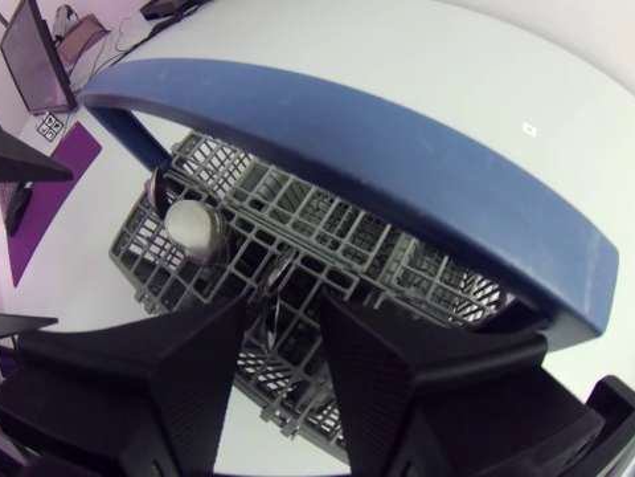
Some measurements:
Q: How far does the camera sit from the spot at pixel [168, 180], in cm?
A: 17.4 cm
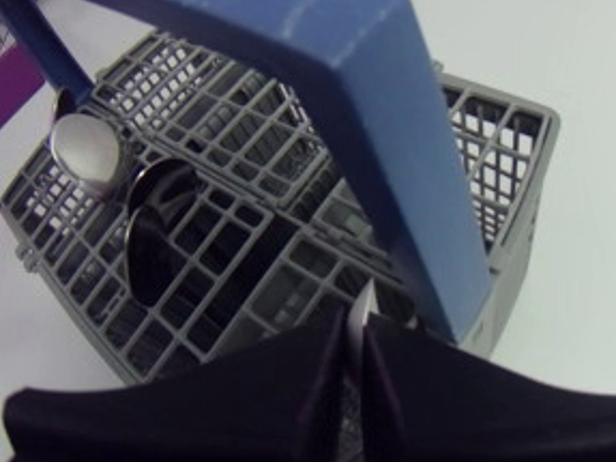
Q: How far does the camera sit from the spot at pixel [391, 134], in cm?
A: 6.3 cm
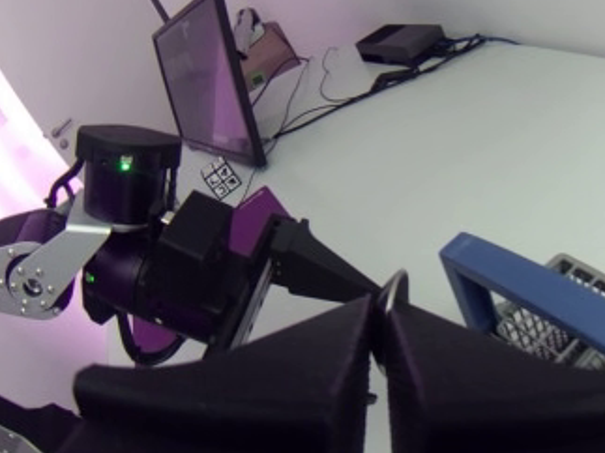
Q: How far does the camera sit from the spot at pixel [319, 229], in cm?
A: 62.9 cm
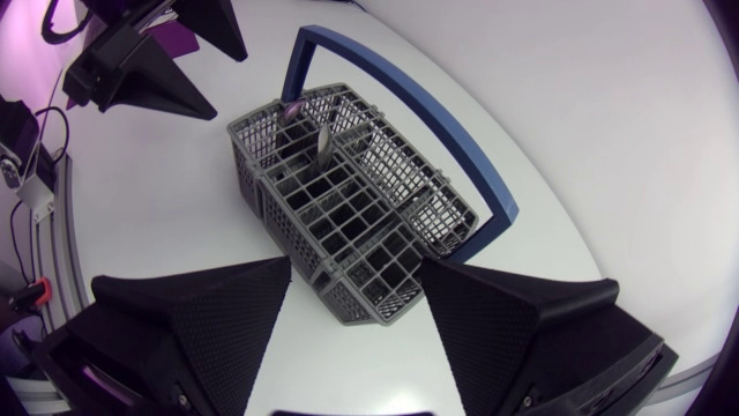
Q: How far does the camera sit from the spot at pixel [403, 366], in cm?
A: 26.0 cm
